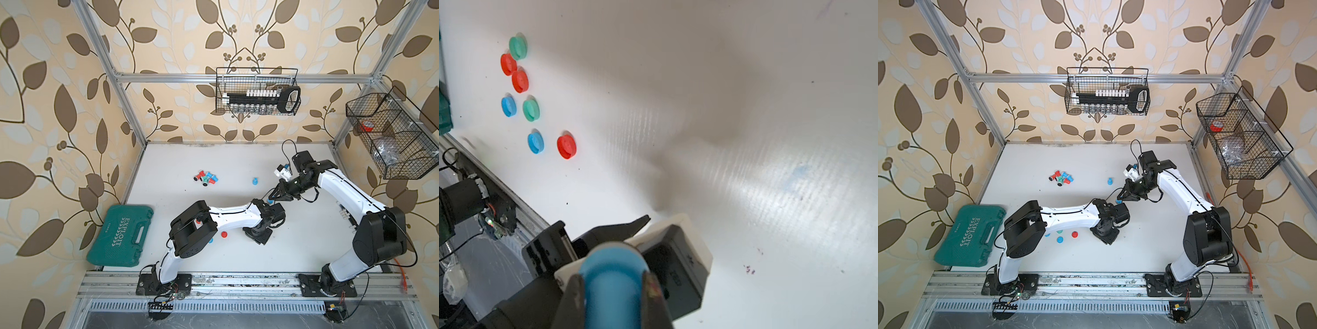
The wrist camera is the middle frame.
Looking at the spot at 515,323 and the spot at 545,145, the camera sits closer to the spot at 515,323.
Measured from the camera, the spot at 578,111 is 0.294 meters away.
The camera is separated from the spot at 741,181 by 0.229 meters.
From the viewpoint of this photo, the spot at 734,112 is 0.212 meters away.
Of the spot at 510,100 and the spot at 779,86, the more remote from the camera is the spot at 510,100.
